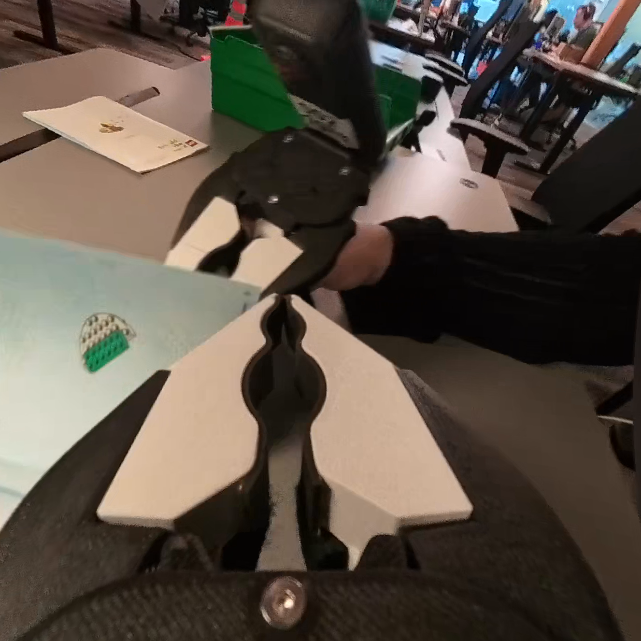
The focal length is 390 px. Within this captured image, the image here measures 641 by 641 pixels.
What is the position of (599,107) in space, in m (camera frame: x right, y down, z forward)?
(3.308, -2.549, 5.118)

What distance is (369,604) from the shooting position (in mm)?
49

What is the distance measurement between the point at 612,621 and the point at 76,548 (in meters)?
0.08

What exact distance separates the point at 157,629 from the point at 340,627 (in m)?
0.02

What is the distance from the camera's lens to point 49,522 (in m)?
0.06

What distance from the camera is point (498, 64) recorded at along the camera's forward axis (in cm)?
215.5

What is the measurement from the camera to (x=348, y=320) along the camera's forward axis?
0.34m

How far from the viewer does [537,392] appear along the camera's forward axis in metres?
0.34

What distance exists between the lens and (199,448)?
2.88 inches

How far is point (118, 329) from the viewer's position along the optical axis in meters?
0.16

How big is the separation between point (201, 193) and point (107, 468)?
18.6 centimetres

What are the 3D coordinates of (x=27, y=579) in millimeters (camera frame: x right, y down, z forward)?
(-42, 37, 51)

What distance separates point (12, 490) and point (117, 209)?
275 millimetres

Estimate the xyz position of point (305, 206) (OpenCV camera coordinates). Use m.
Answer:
(-0.010, -0.062, 0.214)

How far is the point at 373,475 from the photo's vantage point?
0.232 ft

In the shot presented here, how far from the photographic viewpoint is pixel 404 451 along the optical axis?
7.6 centimetres
